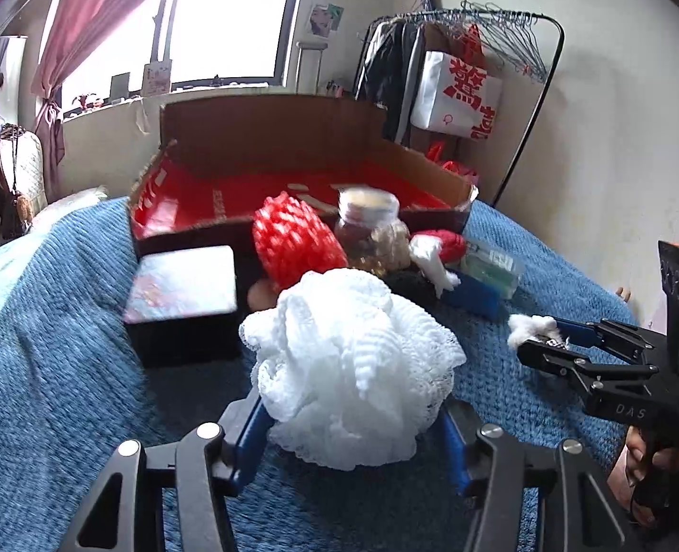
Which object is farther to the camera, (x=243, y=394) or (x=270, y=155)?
(x=270, y=155)

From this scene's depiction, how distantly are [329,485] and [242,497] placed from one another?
0.041m

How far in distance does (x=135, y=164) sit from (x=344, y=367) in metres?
1.931

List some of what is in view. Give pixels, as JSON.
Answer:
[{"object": "blue blanket", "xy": [63, 349]}, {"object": "white mesh bath puff", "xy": [349, 365]}]

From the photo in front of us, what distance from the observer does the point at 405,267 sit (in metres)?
0.226

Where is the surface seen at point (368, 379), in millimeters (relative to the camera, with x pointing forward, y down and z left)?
(80, 30, -8)

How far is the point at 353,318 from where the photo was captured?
95 mm

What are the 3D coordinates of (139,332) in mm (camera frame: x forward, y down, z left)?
(131, 28, 110)

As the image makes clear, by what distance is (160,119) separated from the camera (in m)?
0.310

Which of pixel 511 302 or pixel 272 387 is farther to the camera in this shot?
pixel 511 302

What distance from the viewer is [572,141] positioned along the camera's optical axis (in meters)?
0.710

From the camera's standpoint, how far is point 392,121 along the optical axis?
1.018m

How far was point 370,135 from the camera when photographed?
484 mm

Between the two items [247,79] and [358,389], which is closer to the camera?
[358,389]

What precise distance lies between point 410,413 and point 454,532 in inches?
3.18

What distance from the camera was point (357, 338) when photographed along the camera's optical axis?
0.290 ft

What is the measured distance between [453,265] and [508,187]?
1004 millimetres

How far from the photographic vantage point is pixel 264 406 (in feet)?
0.282
